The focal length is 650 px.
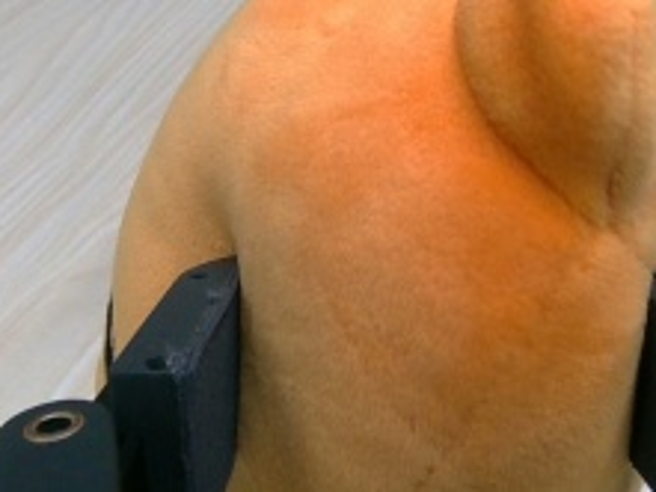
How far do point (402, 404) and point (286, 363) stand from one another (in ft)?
0.051

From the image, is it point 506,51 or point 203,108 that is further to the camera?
point 203,108

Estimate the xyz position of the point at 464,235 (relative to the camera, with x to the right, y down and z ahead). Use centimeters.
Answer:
(1.6, -0.1, 7.4)

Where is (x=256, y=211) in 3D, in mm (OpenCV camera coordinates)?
(-9, -4, 85)

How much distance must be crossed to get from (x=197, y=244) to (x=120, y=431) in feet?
0.111

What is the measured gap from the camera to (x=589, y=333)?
0.073 metres

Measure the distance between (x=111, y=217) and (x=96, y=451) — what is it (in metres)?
0.198

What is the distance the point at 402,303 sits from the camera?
75mm

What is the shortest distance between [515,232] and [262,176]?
0.034 meters

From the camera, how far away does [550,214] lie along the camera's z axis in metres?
0.073

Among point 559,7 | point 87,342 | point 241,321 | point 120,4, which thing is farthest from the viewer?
point 120,4

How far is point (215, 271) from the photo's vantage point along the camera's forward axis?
3.54 inches

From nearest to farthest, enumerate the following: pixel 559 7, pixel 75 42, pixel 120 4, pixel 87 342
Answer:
pixel 559 7, pixel 87 342, pixel 75 42, pixel 120 4

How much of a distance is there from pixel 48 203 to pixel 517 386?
227mm

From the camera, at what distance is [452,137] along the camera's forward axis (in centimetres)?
7.5

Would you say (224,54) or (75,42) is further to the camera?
(75,42)

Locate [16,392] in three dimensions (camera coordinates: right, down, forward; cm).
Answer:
(-9.1, 4.3, 19.3)

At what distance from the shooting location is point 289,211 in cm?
8.1

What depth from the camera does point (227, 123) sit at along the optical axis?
8.9cm

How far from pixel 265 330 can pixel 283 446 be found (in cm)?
1.5

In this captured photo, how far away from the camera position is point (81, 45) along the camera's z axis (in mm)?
354

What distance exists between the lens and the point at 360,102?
3.14 inches
